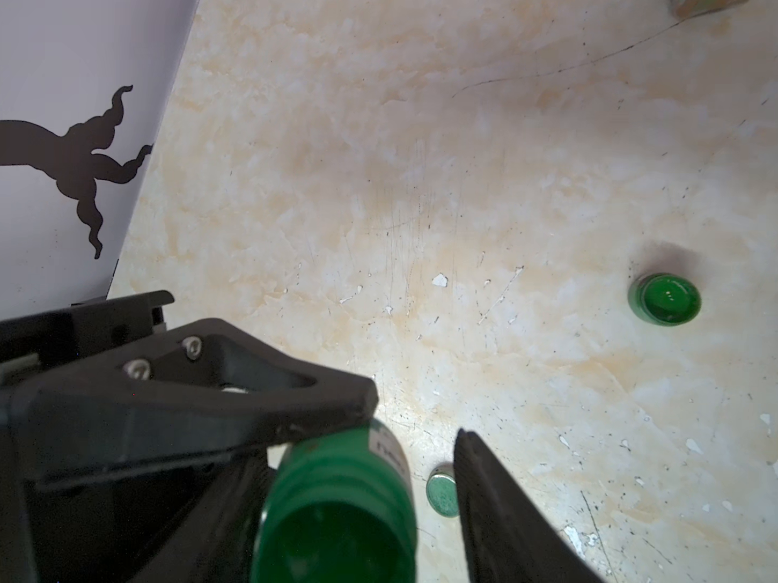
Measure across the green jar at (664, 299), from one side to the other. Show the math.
Physical span ≈ 3.2 cm
Edges: (664, 273), (664, 325)
Span in the image = 325 − 273 = 52 px
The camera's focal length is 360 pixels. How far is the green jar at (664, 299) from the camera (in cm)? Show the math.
Distance from the camera = focal length × physical span ÷ span in the image = 360 × 3.2 ÷ 52 = 22.2 cm
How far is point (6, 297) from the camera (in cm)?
49.4
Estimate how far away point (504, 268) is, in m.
0.31
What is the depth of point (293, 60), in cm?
41.9
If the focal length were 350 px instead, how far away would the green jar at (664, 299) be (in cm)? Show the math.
Distance from the camera = focal length × physical span ÷ span in the image = 350 × 3.2 ÷ 52 = 21.5 cm
